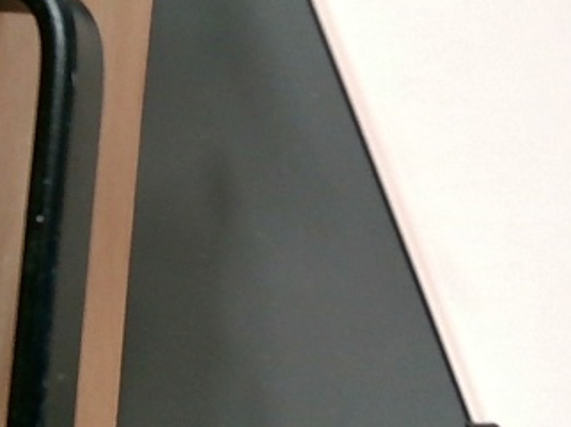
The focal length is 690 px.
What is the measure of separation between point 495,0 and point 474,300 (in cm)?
16.1

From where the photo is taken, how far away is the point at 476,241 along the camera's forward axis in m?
0.361

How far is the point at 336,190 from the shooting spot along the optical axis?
38.0 cm

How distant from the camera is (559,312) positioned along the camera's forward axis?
351 millimetres

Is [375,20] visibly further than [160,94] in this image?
No

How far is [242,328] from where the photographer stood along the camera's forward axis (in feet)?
1.275

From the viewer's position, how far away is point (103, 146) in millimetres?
227

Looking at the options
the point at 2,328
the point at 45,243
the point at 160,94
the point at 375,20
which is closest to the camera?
the point at 45,243

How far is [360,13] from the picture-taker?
379 millimetres

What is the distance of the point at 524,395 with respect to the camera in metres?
0.353

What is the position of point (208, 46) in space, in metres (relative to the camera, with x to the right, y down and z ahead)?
(-0.045, -0.098, 0.399)

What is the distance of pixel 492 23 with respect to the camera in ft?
1.192

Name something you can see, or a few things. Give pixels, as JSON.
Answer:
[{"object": "black wire handle", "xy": [38, 287]}]

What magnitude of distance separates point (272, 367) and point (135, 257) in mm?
103

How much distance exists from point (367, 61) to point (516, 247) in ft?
0.423

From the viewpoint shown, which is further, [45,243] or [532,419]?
[532,419]

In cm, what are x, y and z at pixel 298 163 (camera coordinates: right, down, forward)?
(0.8, -2.8, 38.5)

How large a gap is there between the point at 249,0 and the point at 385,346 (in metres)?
0.211
